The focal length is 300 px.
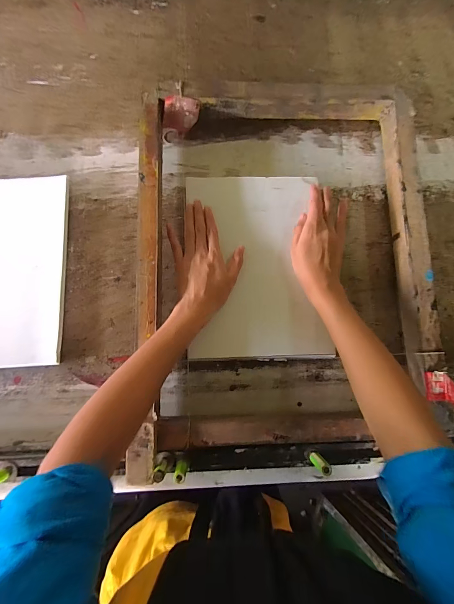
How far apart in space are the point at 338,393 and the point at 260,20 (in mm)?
627

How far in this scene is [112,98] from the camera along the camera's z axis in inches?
18.93

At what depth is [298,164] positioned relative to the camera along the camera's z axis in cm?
48.0

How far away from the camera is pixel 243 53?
19.62 inches

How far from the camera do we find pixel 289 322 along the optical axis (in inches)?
16.57

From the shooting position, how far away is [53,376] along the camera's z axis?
41.6 cm

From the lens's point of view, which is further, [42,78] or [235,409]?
[42,78]

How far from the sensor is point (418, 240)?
414mm

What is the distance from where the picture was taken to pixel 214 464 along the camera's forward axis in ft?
1.25

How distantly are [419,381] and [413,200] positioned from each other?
251 millimetres

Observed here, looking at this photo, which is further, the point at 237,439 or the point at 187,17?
the point at 187,17

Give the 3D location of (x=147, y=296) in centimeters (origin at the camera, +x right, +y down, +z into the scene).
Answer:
(-10.2, -0.7, 39.1)

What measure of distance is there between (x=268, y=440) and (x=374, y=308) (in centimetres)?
24.1

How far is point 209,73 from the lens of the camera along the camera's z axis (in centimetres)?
49.6

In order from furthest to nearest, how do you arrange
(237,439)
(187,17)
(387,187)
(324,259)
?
(187,17) > (387,187) > (324,259) > (237,439)

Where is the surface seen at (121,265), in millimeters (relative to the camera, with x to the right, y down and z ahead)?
(-157, -55, 447)

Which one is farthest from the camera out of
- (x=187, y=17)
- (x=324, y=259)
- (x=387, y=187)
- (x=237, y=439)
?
(x=187, y=17)

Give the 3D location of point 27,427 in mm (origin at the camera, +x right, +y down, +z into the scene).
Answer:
(-269, 171, 408)

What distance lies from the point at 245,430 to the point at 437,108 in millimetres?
577

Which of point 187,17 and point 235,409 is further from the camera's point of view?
point 187,17

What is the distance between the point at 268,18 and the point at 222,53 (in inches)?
4.18

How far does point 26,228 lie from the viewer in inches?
17.12

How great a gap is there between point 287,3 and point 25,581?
31.47 inches
